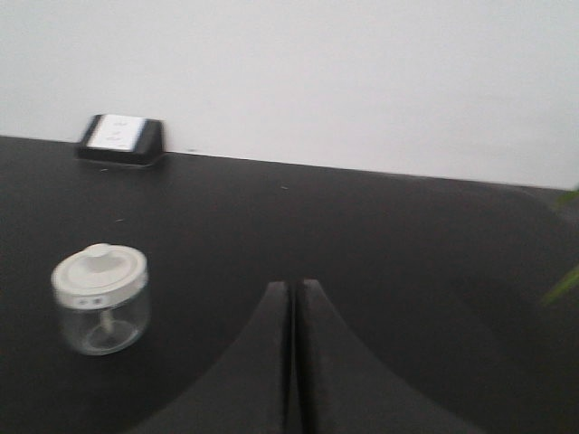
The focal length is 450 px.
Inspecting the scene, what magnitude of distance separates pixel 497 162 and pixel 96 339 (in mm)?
761

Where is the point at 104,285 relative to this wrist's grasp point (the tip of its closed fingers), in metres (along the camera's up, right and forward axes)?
(-0.046, -0.168, 0.287)

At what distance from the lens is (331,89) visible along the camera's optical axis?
85.4 cm

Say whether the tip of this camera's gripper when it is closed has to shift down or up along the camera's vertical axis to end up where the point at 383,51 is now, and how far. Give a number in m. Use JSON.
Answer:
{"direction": "up", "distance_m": 0.299}

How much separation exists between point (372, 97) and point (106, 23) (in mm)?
529

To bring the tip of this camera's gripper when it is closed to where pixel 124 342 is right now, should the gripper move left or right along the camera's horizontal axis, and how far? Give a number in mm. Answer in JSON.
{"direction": "left", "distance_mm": 159}

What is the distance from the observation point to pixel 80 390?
40.2 centimetres

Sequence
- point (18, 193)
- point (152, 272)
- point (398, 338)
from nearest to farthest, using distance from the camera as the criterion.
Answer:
1. point (398, 338)
2. point (152, 272)
3. point (18, 193)

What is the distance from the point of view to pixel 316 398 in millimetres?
80

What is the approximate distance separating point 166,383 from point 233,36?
0.639 metres

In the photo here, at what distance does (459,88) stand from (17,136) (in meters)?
0.938

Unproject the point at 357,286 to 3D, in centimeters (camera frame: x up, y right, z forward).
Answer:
(-10.7, 8.5, 56.2)

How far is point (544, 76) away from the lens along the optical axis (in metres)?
0.796

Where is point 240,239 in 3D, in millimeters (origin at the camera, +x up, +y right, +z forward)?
(-55, -72, 651)

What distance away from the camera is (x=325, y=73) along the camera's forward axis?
84.2 cm

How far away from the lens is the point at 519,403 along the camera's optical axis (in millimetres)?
410

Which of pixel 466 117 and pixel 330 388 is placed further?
pixel 466 117

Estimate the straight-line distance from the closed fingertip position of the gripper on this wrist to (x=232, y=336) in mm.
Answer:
371

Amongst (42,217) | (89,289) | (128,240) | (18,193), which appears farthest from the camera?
(18,193)

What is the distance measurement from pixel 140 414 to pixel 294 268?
263 millimetres

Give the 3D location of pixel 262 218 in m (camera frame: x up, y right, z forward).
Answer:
(-0.027, -0.043, 0.709)

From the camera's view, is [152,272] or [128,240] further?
[128,240]

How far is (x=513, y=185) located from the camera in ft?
2.884

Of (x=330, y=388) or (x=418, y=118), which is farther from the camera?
(x=418, y=118)

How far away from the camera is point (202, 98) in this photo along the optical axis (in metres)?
0.903

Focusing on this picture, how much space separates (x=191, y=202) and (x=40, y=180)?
28.6 centimetres

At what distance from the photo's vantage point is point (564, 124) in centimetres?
82.6
